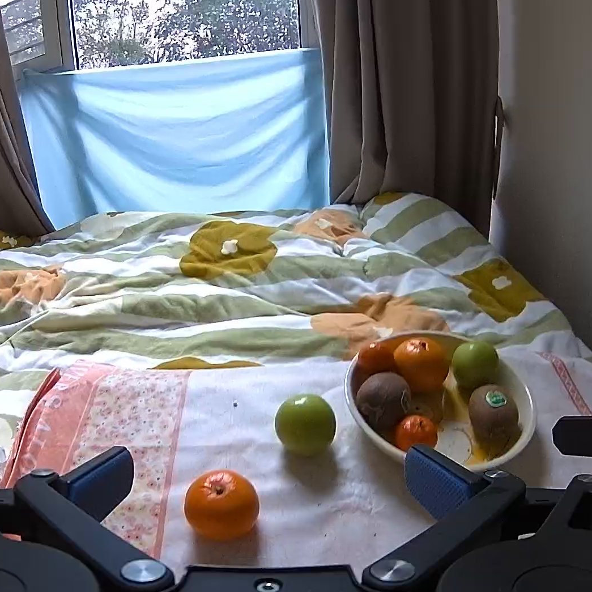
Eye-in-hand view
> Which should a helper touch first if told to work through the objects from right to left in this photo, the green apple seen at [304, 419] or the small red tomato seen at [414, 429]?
the small red tomato
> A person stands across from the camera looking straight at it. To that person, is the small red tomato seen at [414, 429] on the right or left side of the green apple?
left
